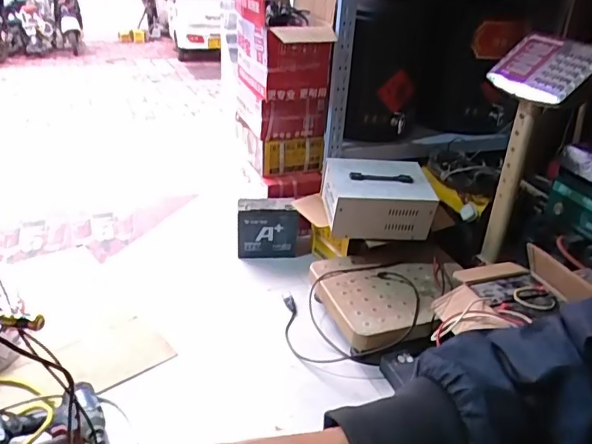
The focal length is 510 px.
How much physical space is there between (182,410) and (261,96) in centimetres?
82.9

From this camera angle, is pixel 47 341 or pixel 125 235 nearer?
pixel 47 341

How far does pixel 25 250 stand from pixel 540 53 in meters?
1.427

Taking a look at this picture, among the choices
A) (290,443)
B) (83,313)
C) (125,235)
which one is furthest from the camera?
(125,235)

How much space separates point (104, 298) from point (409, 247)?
802mm

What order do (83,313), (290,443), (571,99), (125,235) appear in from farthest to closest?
(125,235)
(83,313)
(571,99)
(290,443)

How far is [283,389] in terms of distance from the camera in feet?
3.694

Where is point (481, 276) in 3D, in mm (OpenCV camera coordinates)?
(424, 125, 1168)

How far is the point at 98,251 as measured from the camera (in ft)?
4.855

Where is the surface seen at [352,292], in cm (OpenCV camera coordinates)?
(14.0, 17.5, 126.7)

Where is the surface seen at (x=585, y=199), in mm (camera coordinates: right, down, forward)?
(750, -59, 1324)

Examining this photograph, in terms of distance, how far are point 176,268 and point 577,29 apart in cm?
133.9

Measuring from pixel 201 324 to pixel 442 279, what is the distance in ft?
2.066

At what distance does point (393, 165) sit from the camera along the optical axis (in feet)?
4.572

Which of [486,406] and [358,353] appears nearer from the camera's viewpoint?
[486,406]

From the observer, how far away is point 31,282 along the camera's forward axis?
49.66 inches

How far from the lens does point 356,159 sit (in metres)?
1.404

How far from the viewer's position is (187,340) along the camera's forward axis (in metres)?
1.224

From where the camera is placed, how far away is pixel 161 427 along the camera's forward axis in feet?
3.339

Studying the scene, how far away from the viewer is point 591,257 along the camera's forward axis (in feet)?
4.311

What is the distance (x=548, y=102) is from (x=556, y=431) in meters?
0.909

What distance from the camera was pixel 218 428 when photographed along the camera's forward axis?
40.63 inches
